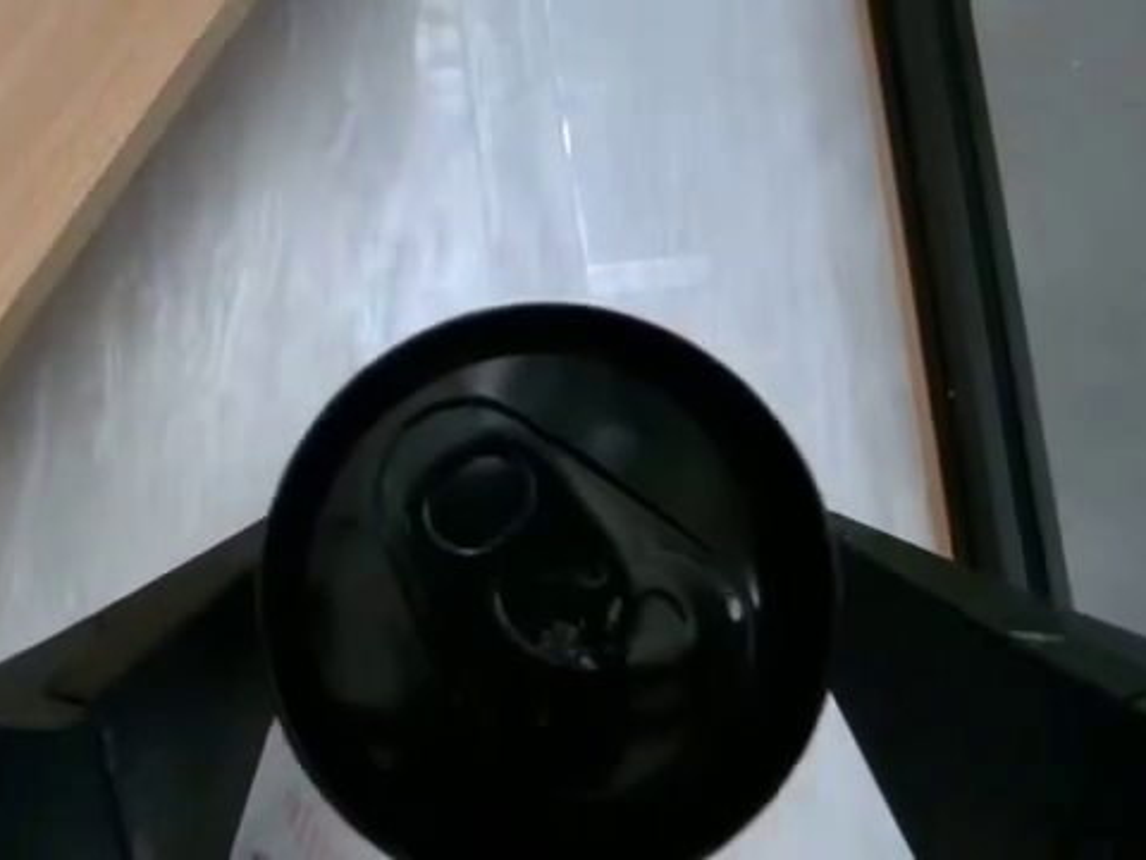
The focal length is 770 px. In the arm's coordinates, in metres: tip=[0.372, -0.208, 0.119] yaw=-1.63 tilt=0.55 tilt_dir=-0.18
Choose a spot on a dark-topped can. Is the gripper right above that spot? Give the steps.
Dark-topped can: at (543, 574)
Going straight down, the gripper lands at: (542, 559)
Offset right in the picture ≈ -0.003 m
Offset up in the picture ≈ -0.002 m
Picture right, in the arm's axes = (cos(yaw), sin(yaw)) = (cos(-1.63), sin(-1.63)) = (-0.059, -0.998)
Picture up, in the arm's axes = (-sin(yaw), cos(yaw)) = (0.998, -0.059)
Move = offset right × picture right + offset up × picture up = -0.003 × (-0.059, -0.998) + (-0.002) × (0.998, -0.059) = (-0.002, 0.003) m
New position = tip + move = (0.372, -0.208) + (-0.002, 0.003) = (0.370, -0.205) m
Length of the move = √((-0.002)² + 0.003²) = 0.004 m
Lined up (within 0.02 m)? 0.004 < 0.02, so yes
